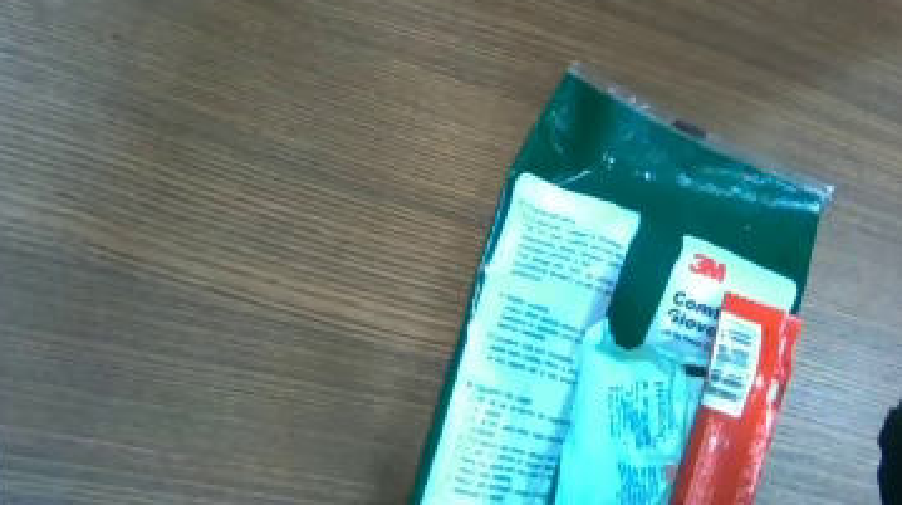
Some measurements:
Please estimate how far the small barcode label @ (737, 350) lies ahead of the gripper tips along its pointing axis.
The small barcode label @ (737, 350) is 7.2in ahead.
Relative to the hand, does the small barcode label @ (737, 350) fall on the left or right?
Right, as far as I can tell.
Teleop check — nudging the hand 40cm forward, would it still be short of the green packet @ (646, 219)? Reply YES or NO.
NO.
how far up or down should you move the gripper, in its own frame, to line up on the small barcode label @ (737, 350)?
Move the gripper 5.4in down.
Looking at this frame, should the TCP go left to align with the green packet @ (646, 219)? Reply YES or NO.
NO.
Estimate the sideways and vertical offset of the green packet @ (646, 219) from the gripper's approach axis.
It's 2.9in right and 3.5in down in the gripper's frame.
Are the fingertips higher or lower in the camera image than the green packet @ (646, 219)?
The fingertips are lower in the camera image.
